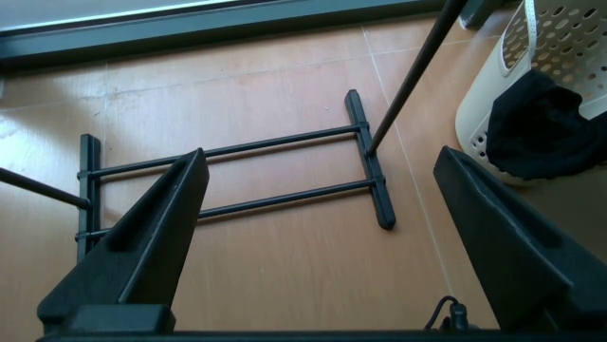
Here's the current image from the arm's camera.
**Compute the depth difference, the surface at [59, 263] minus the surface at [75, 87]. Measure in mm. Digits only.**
-171

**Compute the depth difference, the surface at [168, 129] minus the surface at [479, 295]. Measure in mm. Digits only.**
154

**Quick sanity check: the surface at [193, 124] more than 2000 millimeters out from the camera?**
no

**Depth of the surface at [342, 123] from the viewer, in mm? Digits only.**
902

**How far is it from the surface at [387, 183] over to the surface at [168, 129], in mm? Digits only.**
634

